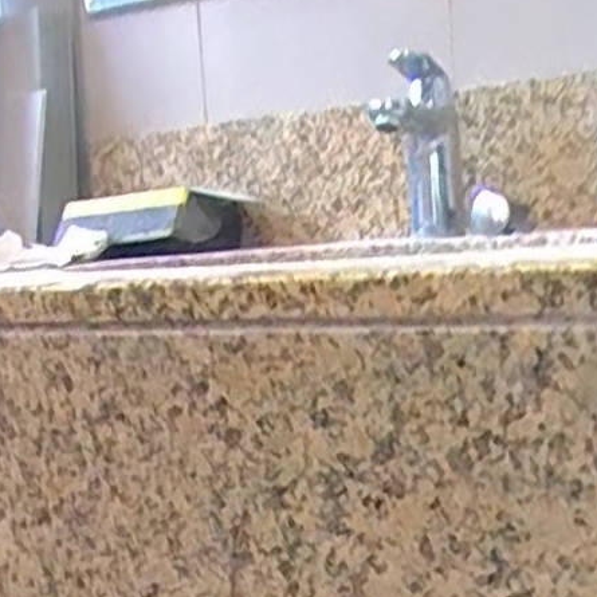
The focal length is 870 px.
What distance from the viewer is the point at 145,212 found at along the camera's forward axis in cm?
90.8

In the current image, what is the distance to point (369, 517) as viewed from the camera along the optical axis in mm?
342

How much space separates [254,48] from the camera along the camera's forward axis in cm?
119.5

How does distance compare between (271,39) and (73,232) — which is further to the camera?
(271,39)

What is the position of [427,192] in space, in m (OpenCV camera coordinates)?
(0.125, -0.103, 0.846)

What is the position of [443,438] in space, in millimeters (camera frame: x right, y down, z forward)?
(54, 52, 326)

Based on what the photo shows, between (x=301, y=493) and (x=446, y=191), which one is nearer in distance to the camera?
(x=301, y=493)

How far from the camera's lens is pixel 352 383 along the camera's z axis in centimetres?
34.1

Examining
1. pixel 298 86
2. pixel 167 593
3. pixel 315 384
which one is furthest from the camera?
pixel 298 86

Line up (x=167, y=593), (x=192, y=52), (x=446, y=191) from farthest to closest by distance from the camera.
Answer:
1. (x=192, y=52)
2. (x=446, y=191)
3. (x=167, y=593)

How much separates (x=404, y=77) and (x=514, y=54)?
0.176m

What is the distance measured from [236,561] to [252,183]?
0.697 m

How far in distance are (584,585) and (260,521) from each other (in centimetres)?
12.9

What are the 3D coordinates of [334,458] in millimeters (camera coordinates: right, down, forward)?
(14, 64, 347)

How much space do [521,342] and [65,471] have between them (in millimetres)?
224

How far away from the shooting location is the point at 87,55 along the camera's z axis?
1159 millimetres

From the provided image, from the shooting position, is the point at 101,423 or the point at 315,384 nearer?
the point at 315,384

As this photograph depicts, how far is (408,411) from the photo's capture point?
0.331 metres

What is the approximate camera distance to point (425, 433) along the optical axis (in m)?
0.329

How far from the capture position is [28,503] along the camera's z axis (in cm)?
41.9

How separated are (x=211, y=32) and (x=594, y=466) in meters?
0.899

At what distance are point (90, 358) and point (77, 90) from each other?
0.840 metres

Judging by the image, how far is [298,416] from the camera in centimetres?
35.1
